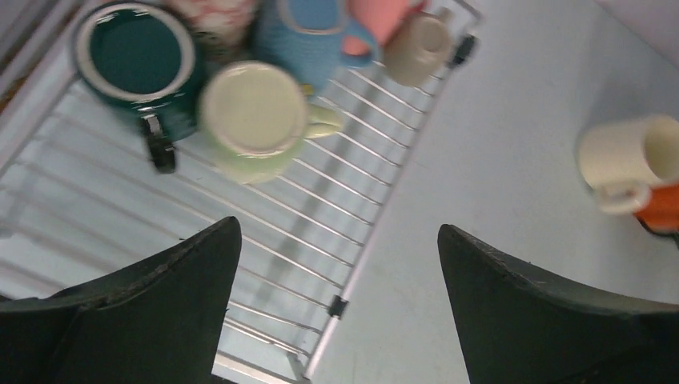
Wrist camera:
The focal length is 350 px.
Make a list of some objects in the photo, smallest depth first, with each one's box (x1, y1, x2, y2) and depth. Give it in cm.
1. dark green mug: [73, 1, 207, 174], 23.5 cm
2. cream mug: [199, 61, 343, 184], 25.1 cm
3. blue mug: [252, 0, 380, 94], 25.7 cm
4. pink mug: [165, 0, 259, 62], 27.0 cm
5. white metal dish rack: [0, 0, 452, 383], 32.8 cm
6. beige mug: [384, 8, 454, 86], 33.6 cm
7. cream mug: [578, 115, 679, 214], 44.5 cm

